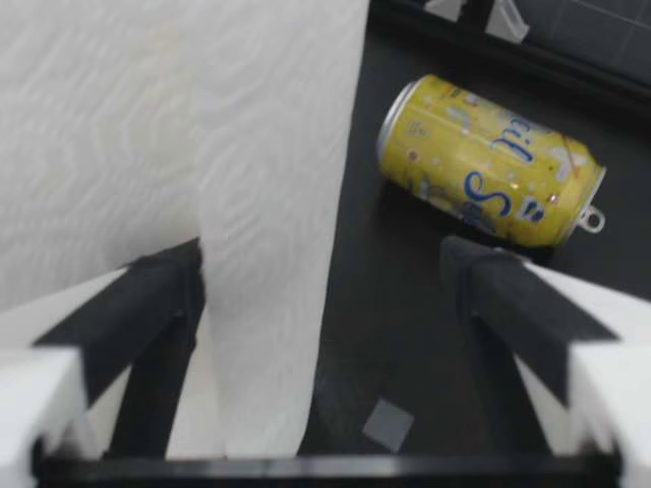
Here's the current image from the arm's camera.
| the spot at pixel (577, 234) distance to camera | 40.9cm. |
| the spot at pixel (590, 138) depth estimate | 47.3cm. |
| camera range to the spot at pixel (433, 99) | 38.1cm. |
| the spot at pixel (499, 28) or the spot at pixel (462, 365) in front | The spot at pixel (462, 365). |
